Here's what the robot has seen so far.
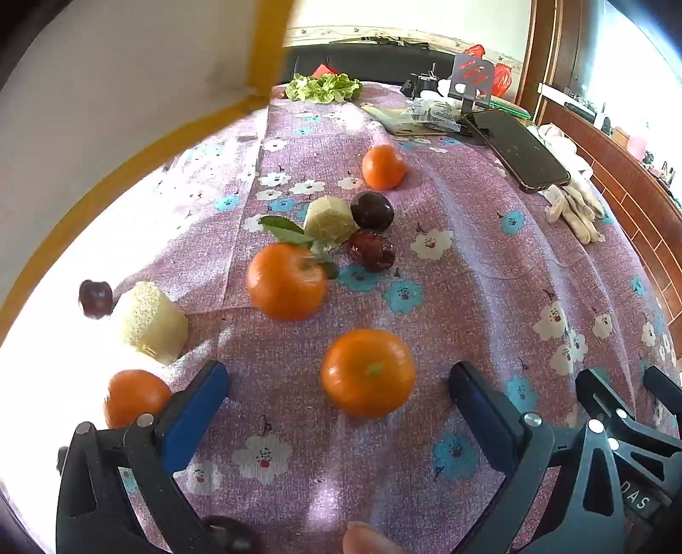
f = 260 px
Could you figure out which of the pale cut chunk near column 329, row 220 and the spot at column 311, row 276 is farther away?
the pale cut chunk near column 329, row 220

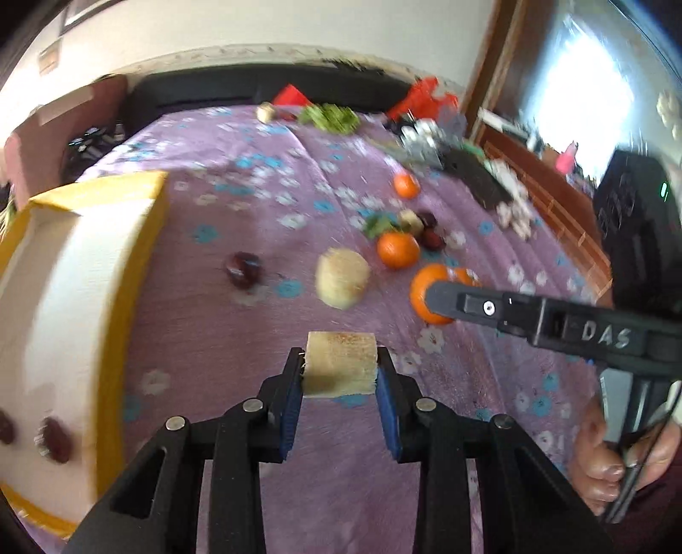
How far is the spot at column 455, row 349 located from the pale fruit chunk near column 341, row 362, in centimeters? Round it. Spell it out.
twelve centimetres

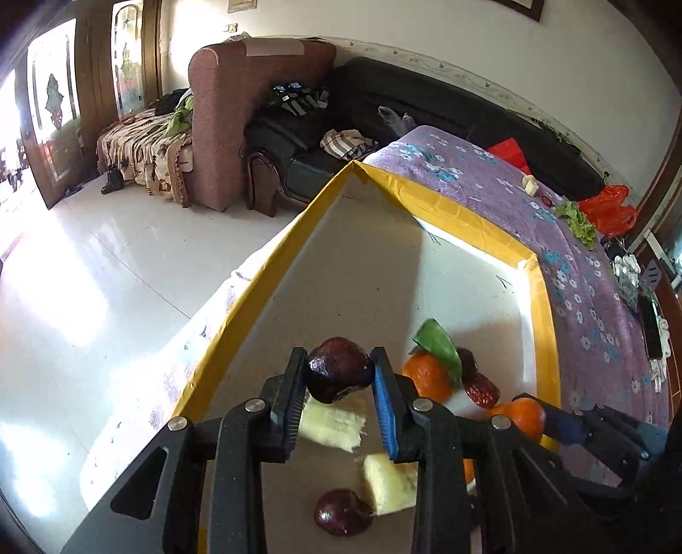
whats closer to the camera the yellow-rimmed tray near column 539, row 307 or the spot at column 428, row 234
the yellow-rimmed tray near column 539, row 307

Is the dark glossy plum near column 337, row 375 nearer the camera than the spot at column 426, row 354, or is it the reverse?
the dark glossy plum near column 337, row 375

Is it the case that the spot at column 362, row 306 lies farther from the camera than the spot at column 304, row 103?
no

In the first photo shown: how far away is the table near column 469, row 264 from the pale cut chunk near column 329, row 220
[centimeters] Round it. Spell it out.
eight centimetres

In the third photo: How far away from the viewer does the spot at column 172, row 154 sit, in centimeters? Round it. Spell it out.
one hundred four centimetres

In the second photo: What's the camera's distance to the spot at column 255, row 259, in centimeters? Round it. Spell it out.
eighteen centimetres

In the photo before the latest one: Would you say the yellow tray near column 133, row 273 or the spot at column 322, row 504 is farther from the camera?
the yellow tray near column 133, row 273

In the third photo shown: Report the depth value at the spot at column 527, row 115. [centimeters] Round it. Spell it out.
one hundred centimetres

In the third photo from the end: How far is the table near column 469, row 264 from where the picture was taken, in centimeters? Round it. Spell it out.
fourteen centimetres

